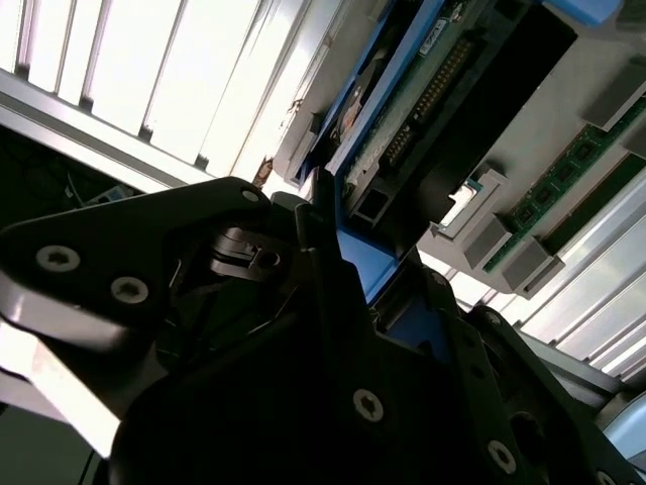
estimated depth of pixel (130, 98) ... 25 cm
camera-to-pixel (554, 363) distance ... 35 cm
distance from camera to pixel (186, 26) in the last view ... 23 cm
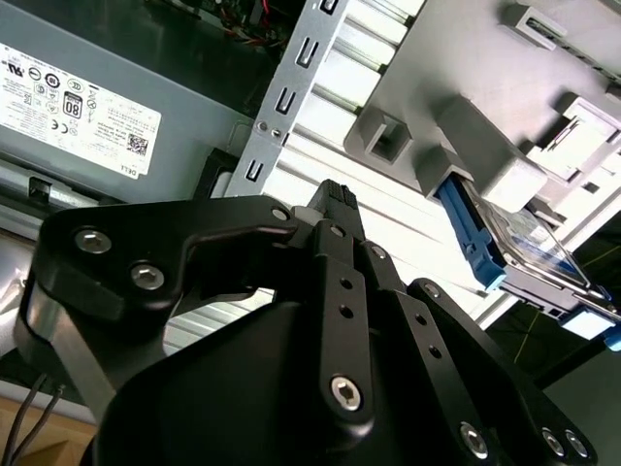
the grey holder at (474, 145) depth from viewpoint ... 26 cm
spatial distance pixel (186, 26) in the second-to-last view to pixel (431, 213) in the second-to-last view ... 19 cm
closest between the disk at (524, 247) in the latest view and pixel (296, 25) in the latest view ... pixel (296, 25) in the latest view
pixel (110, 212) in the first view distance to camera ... 8 cm
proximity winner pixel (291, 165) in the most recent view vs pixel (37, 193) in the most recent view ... pixel (37, 193) in the most recent view
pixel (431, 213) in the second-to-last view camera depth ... 13 cm
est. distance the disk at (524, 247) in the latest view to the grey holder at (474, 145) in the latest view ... 8 cm
